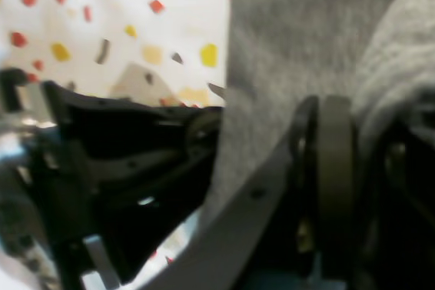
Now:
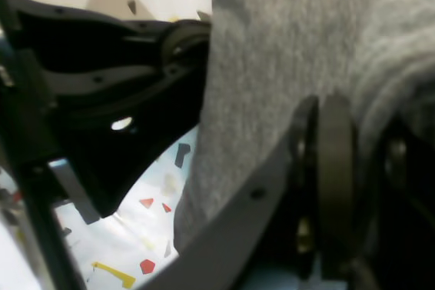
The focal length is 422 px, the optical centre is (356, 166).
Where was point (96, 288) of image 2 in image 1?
out of view
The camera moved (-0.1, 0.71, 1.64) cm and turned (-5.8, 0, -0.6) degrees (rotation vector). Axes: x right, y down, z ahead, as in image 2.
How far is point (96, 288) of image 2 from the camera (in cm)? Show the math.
In image 1: out of view, so can't triangulate
Depth by eye ≈ 25.4 cm
